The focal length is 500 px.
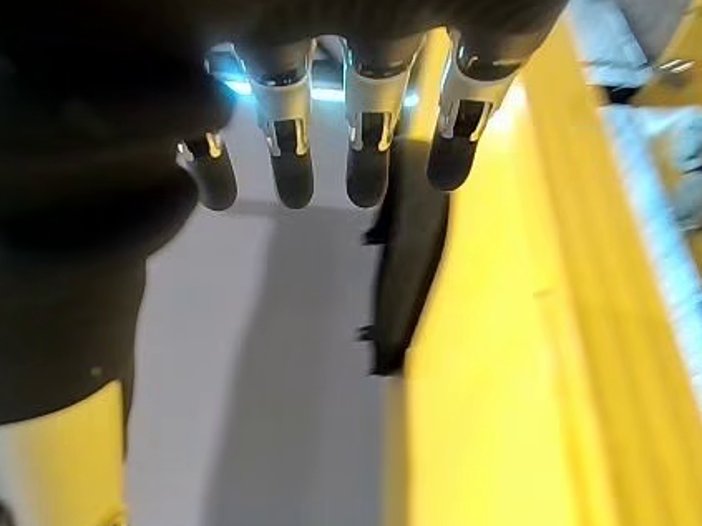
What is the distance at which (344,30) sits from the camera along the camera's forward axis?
7.8 centimetres

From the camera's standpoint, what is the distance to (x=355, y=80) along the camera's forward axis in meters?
0.138

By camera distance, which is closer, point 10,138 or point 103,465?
point 10,138

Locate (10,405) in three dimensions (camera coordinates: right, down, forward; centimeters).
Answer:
(-4.7, 2.0, 6.6)

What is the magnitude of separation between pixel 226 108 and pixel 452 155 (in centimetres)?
8.7

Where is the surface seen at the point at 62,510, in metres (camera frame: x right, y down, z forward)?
(-0.049, 0.042, 0.083)

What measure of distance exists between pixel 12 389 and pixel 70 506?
0.032m

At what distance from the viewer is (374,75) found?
132 millimetres

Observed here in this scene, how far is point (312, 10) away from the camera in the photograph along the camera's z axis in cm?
7.0

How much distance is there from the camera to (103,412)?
7.9cm

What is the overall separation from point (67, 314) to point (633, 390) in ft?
0.708

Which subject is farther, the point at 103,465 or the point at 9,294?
the point at 103,465

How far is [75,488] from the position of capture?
82mm

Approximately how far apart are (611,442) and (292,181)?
16.3 cm

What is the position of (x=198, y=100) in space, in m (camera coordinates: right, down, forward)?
(-0.018, -0.020, 0.060)

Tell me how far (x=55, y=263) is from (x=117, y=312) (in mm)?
16

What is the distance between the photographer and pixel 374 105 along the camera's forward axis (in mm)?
143

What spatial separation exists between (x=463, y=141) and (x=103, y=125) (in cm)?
10.4

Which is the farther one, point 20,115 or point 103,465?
point 103,465

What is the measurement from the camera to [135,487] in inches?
32.73

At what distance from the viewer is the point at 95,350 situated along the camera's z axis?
70mm
